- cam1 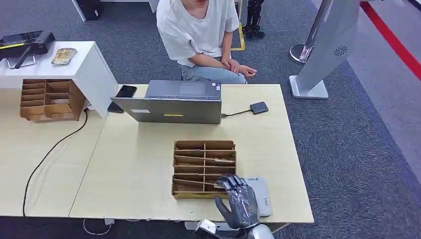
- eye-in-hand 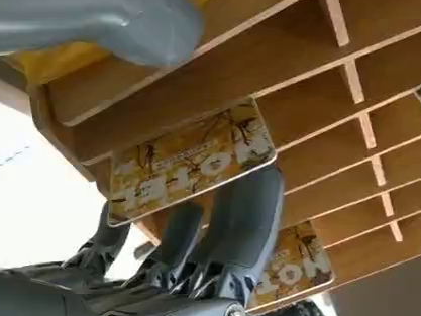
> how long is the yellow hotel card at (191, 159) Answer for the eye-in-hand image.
5.7 centimeters
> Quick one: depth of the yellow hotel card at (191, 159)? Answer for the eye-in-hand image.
14.2 centimeters
